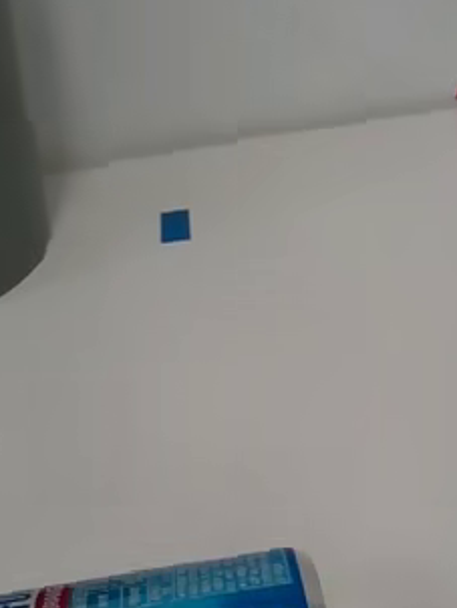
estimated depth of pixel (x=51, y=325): 44.1 centimeters.
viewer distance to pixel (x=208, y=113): 59.2 centimeters.
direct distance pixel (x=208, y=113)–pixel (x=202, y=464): 32.0 centimeters.
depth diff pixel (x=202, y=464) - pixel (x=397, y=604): 6.3 centimeters.
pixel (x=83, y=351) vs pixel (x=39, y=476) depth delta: 6.7 centimeters.
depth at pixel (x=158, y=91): 57.8 centimeters.
